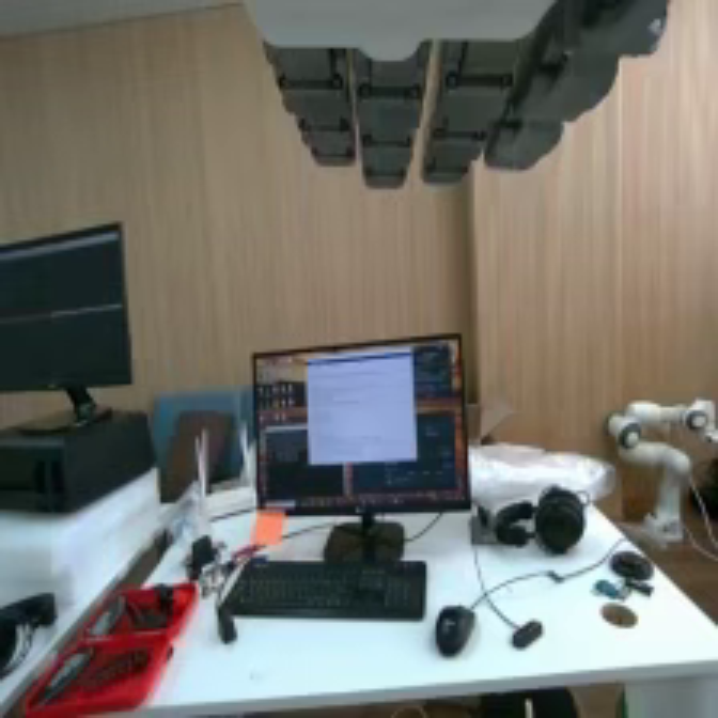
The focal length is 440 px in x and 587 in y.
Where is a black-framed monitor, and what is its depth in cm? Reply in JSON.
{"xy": [373, 431], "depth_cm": 108.6}
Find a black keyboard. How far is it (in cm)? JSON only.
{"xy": [290, 588], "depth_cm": 97.4}
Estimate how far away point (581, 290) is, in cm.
253.3
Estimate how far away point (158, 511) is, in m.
1.359
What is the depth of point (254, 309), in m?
2.754
